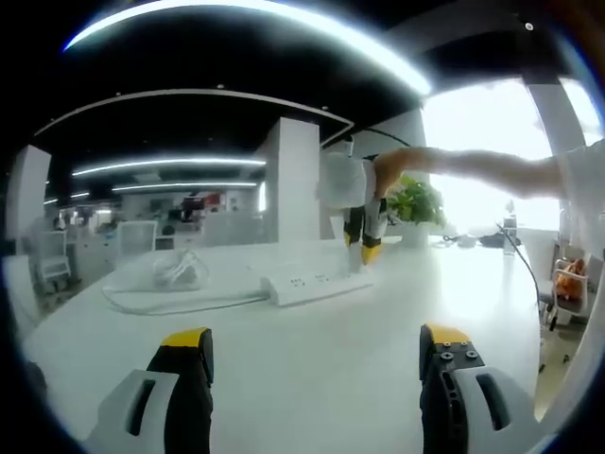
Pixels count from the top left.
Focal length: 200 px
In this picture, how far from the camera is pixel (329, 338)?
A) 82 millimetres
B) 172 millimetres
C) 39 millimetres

B

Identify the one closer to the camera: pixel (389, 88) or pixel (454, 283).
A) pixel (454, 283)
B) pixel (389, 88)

A

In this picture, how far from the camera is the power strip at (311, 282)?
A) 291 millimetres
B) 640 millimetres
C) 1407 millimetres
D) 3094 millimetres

A

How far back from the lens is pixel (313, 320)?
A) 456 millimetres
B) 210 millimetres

B

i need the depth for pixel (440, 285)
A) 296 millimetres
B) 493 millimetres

A

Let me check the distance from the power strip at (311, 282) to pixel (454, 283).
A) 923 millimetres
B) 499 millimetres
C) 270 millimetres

C

